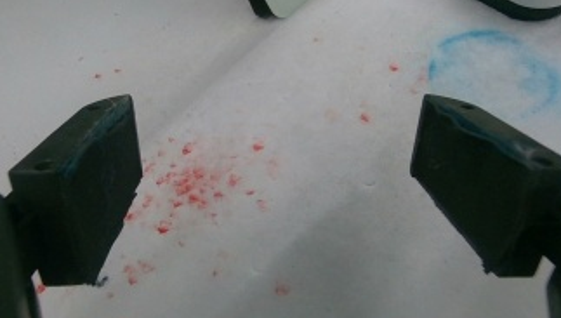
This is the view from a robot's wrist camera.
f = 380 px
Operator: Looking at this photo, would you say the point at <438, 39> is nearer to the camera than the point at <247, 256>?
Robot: No.
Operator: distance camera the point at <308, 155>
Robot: 15 cm.
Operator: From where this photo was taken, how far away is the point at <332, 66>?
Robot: 17 cm.
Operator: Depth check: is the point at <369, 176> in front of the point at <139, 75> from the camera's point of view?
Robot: Yes.
